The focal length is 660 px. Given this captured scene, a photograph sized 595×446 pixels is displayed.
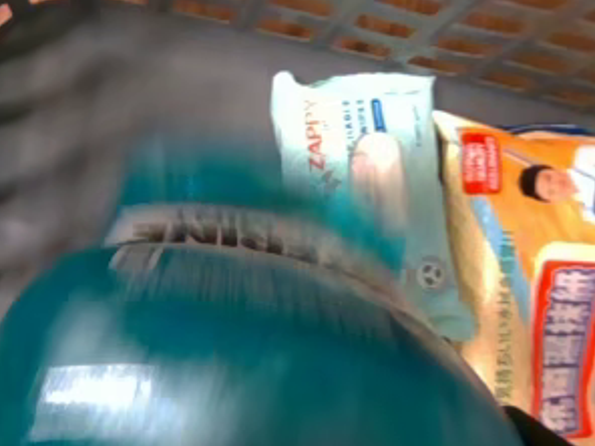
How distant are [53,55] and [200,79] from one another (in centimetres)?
6.4

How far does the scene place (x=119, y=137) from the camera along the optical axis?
0.920 feet

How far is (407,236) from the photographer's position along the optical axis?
278mm

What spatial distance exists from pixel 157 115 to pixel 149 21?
0.040m

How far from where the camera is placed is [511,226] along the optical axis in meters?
0.291

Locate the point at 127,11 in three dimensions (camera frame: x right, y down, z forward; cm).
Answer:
(-7.2, -8.9, 26.9)

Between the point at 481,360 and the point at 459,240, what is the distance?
0.173 feet

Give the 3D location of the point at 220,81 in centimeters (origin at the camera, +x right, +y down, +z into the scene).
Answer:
(-3.5, -6.3, 29.0)

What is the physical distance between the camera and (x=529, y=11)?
0.771ft

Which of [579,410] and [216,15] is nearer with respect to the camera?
[216,15]

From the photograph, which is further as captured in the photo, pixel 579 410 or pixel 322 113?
pixel 579 410

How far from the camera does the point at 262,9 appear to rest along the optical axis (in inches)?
9.98

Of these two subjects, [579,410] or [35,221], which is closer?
[35,221]

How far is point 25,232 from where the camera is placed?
26.9cm

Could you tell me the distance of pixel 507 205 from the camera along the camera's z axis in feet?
0.955

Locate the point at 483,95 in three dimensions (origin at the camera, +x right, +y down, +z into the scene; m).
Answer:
(0.085, -0.059, 0.306)

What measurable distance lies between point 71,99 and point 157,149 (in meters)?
0.043

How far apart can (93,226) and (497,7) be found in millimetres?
182

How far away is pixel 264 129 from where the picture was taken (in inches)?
11.50

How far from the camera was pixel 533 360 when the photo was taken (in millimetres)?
294

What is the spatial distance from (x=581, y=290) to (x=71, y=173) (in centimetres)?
23.2
